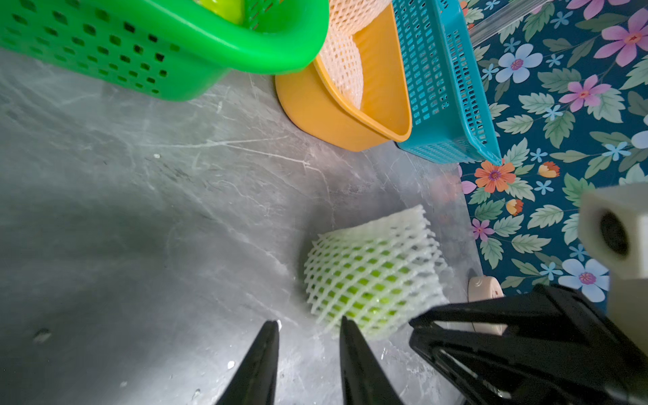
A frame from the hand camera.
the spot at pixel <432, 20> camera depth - 305 mm
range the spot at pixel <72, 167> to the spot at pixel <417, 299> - 201 mm
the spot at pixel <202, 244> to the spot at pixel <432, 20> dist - 381 mm
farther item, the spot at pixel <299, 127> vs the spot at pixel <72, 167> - the spot at pixel <299, 127>
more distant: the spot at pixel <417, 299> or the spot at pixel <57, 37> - the spot at pixel <417, 299>
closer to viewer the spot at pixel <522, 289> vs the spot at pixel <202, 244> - the spot at pixel <202, 244>
